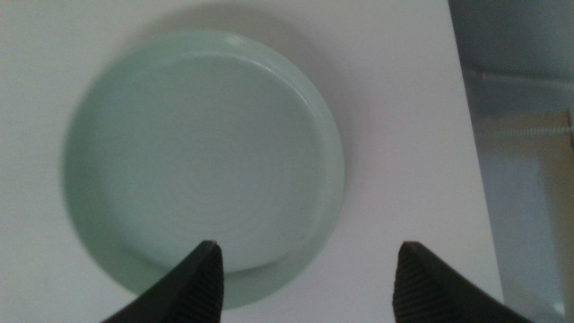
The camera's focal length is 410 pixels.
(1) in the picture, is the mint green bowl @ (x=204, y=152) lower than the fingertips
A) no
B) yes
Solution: A)
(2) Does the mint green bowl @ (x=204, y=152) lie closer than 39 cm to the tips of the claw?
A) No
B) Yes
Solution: B)
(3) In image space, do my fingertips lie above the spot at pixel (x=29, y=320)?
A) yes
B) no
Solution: A)
